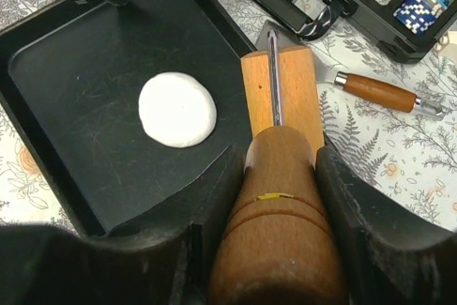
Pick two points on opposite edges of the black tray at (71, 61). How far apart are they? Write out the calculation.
Actual size ≈ 23.9 cm
Edges: (29, 147), (235, 24)
Size in the image = sqrt((235 - 29)^2 + (147 - 24)^2) = 240 px
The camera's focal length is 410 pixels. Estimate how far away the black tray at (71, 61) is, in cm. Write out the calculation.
Depth = focal length * actual size / size in the image = 410 * 23.9 / 240 = 40.8 cm
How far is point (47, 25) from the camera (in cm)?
44.4
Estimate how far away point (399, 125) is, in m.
0.452
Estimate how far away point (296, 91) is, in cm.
21.6
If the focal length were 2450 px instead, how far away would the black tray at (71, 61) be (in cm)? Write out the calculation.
Depth = focal length * actual size / size in the image = 2450 * 23.9 / 240 = 244.0 cm
